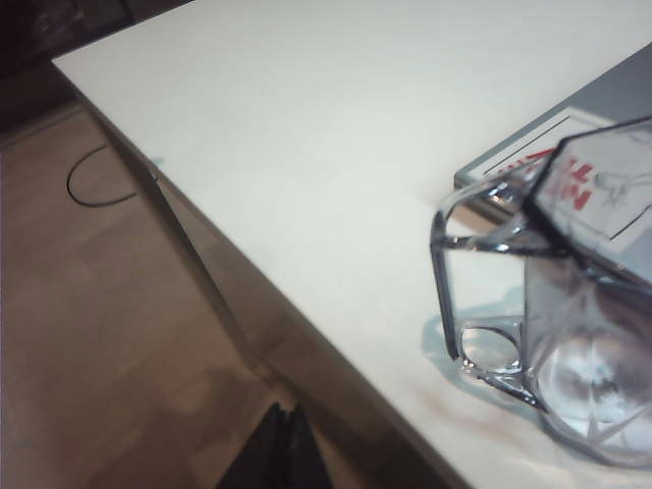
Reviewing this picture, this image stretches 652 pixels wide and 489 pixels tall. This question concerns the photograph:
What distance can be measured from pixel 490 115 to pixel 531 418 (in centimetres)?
23.2

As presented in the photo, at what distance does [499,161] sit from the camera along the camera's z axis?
273 mm

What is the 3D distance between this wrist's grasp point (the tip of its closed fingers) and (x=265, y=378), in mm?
950

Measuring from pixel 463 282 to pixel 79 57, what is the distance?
0.614m

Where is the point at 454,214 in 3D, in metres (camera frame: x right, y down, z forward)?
(0.073, -0.017, 0.276)

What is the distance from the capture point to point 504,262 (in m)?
0.245

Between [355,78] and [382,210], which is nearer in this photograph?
[382,210]

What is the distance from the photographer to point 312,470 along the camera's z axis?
79mm

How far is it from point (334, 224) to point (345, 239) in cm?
1.7

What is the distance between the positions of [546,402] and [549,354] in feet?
0.069

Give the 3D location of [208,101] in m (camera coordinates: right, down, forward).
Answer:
(-0.120, -0.138, 0.451)

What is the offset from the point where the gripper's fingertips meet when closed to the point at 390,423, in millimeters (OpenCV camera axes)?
(35, 42, 109)

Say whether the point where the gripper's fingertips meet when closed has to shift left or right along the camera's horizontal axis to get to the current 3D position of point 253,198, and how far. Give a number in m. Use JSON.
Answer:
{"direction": "left", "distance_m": 0.047}

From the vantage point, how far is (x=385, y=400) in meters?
0.203

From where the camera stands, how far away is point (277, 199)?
32.1 centimetres

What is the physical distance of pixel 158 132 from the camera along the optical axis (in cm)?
42.3

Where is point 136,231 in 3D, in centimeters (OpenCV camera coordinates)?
(-61.9, -3.6, 146.9)

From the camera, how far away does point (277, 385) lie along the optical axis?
38.69 inches

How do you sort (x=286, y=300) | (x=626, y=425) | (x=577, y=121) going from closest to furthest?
1. (x=626, y=425)
2. (x=286, y=300)
3. (x=577, y=121)

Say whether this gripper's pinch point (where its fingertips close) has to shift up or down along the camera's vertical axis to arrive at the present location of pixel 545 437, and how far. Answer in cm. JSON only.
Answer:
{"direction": "down", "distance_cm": 3.8}

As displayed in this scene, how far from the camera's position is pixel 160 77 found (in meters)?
0.517

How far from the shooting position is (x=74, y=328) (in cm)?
121.5

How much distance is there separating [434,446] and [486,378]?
0.122ft

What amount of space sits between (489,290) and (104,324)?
47.13 inches

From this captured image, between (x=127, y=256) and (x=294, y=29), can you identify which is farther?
(x=127, y=256)

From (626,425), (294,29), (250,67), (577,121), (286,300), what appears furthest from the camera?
(294,29)

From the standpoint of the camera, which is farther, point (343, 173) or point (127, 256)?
point (127, 256)
